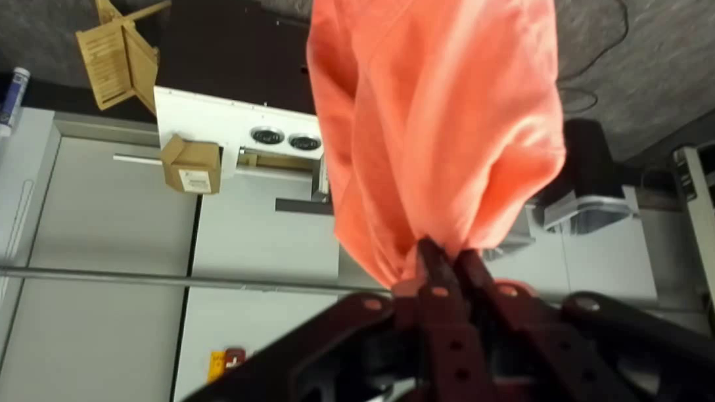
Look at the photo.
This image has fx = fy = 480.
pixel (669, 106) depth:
241 centimetres
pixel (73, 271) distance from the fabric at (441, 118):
261 centimetres
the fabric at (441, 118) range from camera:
15 centimetres
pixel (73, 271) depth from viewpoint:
232 centimetres
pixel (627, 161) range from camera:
301 centimetres
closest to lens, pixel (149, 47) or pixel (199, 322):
pixel (149, 47)
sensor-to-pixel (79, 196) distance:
248 centimetres
